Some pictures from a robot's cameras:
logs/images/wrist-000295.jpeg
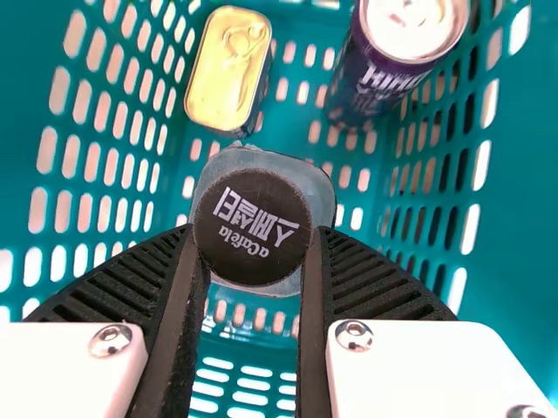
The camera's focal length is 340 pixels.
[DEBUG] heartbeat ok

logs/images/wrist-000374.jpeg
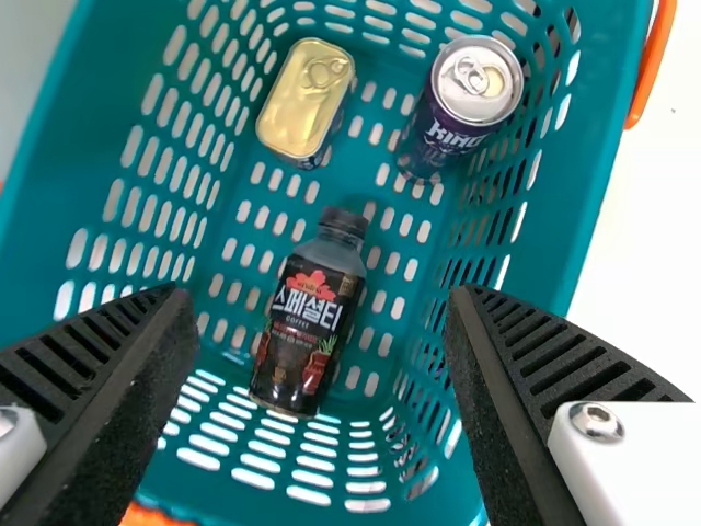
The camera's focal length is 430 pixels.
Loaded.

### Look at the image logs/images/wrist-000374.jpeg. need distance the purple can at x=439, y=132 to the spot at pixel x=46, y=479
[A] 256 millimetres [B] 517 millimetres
[A]

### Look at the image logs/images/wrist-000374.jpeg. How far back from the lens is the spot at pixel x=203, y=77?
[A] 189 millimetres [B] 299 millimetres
[B]

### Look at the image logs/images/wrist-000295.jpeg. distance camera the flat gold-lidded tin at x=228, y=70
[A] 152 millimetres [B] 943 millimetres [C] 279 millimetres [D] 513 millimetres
[C]

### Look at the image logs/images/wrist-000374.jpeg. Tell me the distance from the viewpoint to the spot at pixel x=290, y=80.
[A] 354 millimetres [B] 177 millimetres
[A]

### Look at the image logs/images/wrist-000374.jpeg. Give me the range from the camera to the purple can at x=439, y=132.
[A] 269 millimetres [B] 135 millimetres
[A]

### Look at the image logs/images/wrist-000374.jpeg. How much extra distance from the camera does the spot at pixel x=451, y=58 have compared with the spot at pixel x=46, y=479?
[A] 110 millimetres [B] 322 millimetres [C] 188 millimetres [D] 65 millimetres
[C]

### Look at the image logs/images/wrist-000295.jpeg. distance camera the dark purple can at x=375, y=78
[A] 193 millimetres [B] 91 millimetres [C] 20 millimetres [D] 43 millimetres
[A]

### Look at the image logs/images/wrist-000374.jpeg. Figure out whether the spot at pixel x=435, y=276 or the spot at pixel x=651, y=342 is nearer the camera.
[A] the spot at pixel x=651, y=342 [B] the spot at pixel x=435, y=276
[A]

